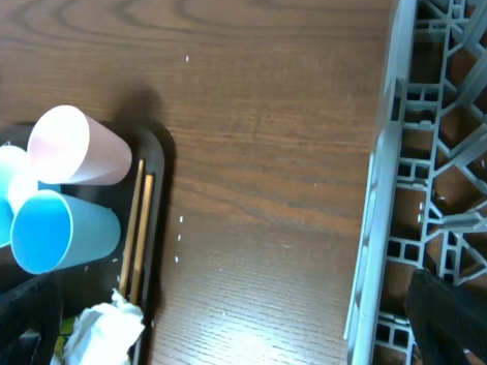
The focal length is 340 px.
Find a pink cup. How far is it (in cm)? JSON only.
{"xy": [80, 154], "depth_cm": 31.2}
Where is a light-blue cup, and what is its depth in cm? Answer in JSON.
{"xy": [75, 232], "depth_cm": 30.3}
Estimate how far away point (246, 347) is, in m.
0.31
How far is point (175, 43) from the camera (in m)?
0.40
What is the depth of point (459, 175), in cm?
27.2
